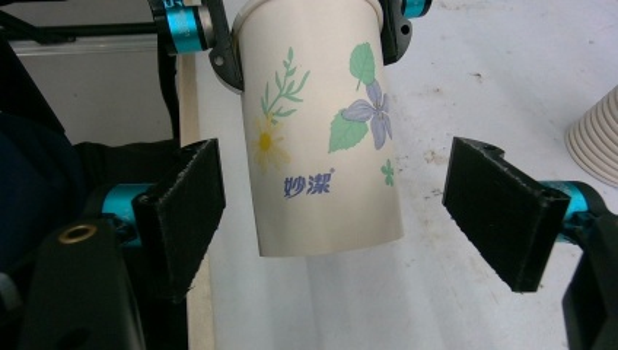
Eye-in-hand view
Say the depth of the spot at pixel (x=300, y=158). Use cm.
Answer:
8.9 centimeters
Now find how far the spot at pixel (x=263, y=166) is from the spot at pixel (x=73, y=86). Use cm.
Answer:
138.2 centimeters
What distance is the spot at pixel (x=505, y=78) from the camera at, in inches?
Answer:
11.7 inches
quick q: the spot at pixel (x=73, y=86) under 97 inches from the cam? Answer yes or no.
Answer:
yes
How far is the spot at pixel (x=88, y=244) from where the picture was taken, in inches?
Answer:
2.5 inches
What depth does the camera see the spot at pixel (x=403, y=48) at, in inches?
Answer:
4.9 inches
